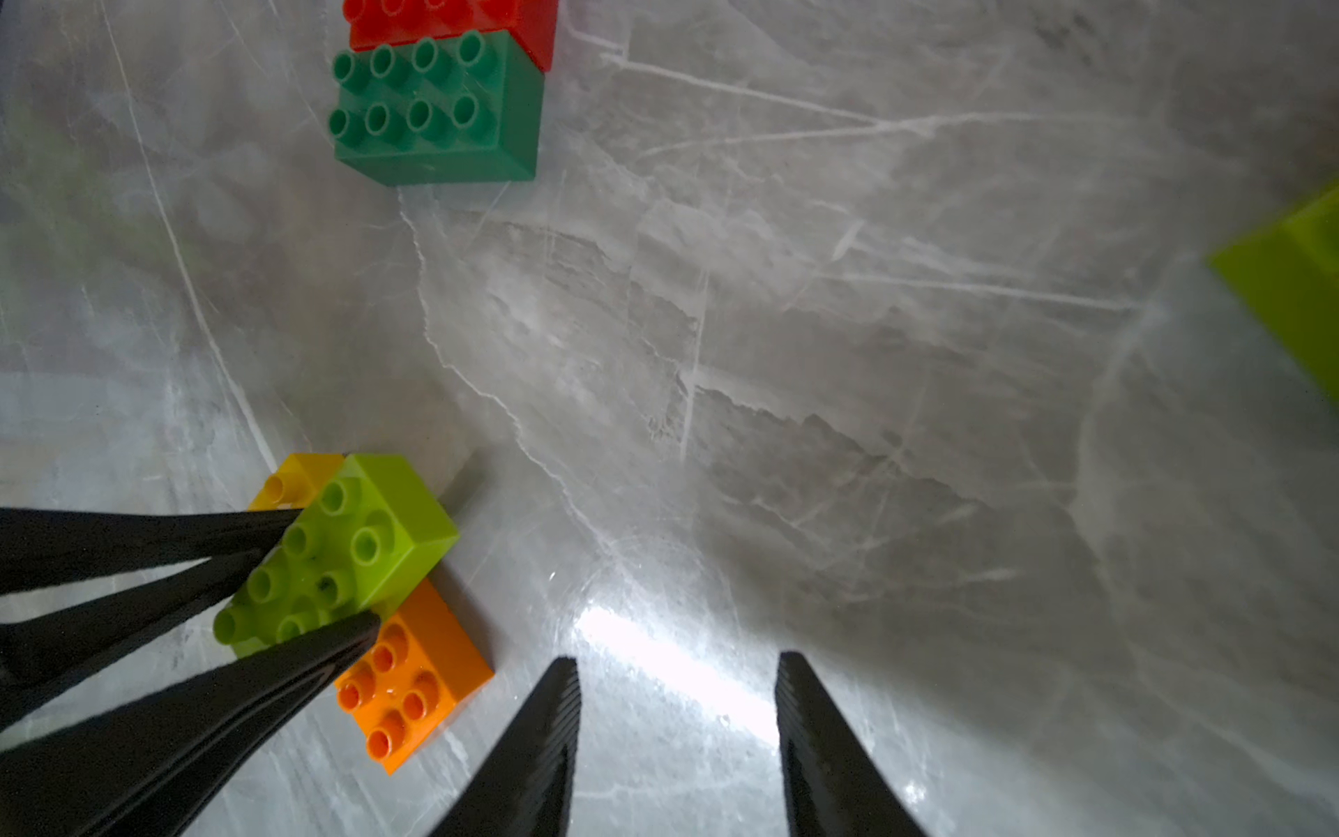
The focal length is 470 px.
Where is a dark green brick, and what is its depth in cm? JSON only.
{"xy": [435, 116], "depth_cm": 13.7}
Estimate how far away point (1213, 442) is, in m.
0.101
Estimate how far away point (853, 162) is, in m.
0.123
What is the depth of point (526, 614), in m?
0.152
